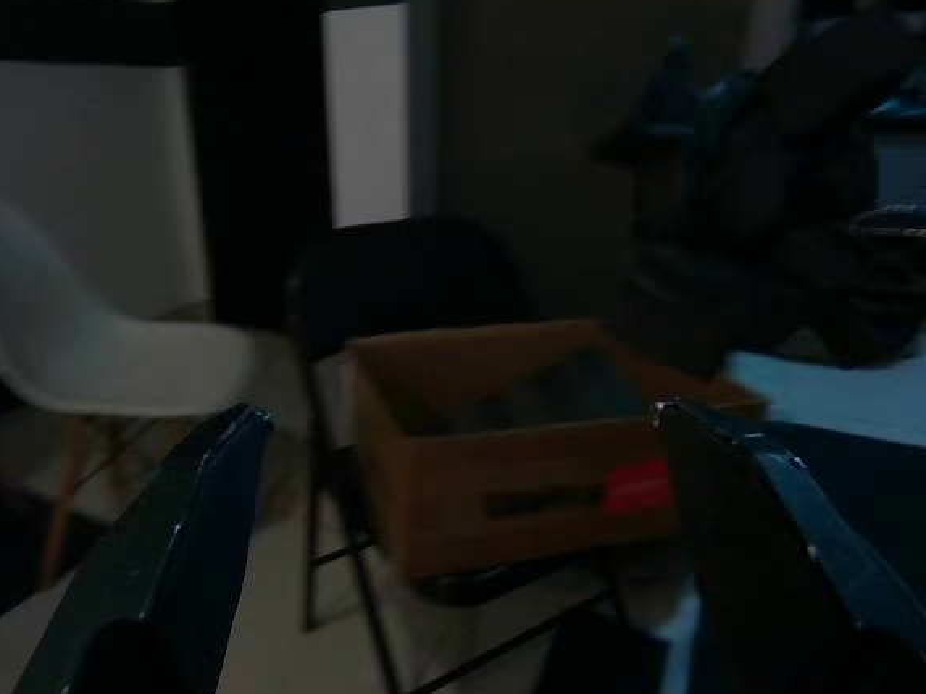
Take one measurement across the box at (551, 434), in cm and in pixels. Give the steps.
Physical span ≈ 49.6 cm
Endpoints: (361, 462), (765, 404)
Span in the image = √((765 - 361)² + (462 - 404)²) = 408 px
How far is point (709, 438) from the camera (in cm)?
9.2
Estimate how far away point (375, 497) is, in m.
0.80
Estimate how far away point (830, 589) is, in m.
0.07
